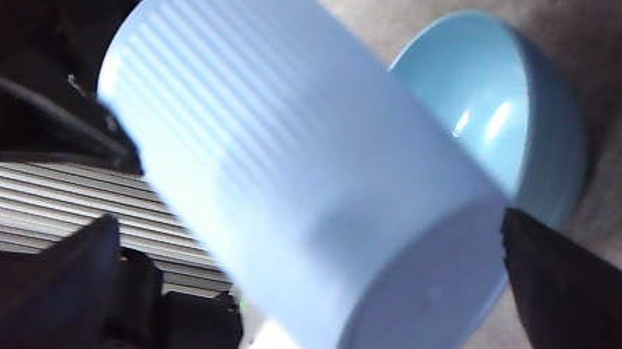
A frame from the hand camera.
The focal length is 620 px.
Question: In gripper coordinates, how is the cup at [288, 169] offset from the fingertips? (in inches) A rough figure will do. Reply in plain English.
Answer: Travel 0 inches to the left, 0 inches up and 1 inch forward.

